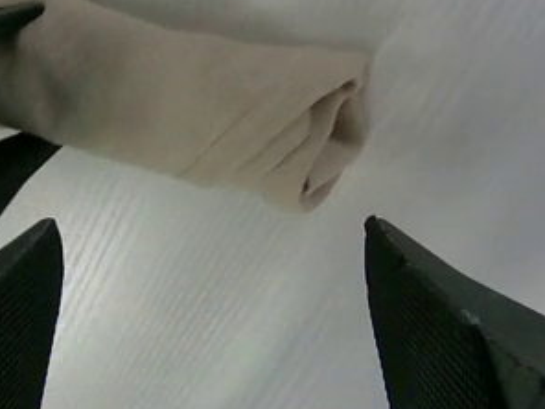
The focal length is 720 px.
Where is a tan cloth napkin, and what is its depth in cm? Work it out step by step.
Position in the image: (207, 109)
Opposite edges: (64, 144), (93, 4)
Size in the image = sqrt((93 - 64)**2 + (144 - 4)**2) = 143 px
True size ~ 5.1 cm
Distance from the camera = focal length * true size / size in the image = 720 * 5.1 / 143 = 25.7 cm
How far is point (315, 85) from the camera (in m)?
0.226
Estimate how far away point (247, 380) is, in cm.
30.2
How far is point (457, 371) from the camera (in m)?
0.091
